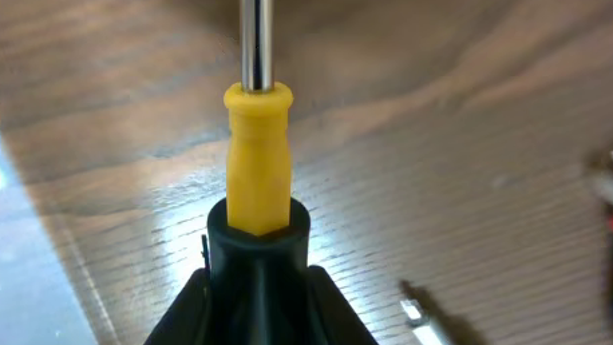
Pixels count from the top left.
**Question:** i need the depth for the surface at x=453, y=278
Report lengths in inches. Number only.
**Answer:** 8.0

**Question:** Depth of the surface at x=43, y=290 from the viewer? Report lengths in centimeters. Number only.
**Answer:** 18.9

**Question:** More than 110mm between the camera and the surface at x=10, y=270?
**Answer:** yes

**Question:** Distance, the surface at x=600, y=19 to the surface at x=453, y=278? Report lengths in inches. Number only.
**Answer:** 4.7

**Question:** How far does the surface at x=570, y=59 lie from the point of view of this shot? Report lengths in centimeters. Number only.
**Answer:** 17.9

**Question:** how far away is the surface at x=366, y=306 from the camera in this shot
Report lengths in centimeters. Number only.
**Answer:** 20.3

